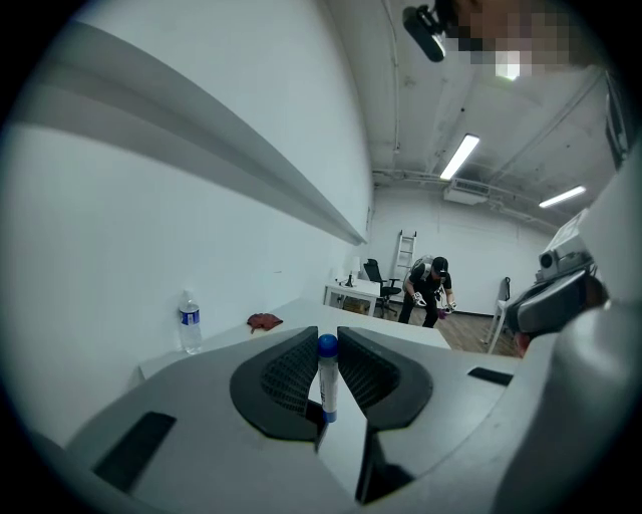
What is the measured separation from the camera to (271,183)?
62.2 cm

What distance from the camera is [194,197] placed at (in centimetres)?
34.0

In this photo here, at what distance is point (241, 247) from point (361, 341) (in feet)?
1.88

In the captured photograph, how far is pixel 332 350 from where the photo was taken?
0.10 metres

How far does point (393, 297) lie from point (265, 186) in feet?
11.93

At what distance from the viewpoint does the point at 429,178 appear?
2.73 metres

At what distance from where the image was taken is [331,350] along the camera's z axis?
0.10 m

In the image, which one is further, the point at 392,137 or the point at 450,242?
the point at 450,242

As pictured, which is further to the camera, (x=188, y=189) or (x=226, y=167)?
(x=226, y=167)

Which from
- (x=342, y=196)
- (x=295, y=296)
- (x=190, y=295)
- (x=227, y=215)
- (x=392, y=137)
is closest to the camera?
(x=190, y=295)

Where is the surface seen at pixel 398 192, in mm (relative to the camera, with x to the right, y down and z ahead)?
(1977, -1637, 3493)

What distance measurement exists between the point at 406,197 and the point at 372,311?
332.0 cm

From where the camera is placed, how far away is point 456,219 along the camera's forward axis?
3.05 m

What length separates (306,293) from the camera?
1.17 m

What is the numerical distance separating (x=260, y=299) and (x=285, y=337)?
0.68 m

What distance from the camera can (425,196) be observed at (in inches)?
129.24

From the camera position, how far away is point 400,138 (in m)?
1.92

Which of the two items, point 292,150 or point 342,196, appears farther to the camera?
point 342,196

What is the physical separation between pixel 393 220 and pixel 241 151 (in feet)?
12.41

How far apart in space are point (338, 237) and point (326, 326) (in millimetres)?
1199

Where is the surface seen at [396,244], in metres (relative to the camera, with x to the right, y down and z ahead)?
(1.849, -0.280, 3.518)

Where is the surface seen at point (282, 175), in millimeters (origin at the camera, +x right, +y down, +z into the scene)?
(-172, -351, 604)

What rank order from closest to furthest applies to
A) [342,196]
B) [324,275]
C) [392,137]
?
[342,196] → [324,275] → [392,137]
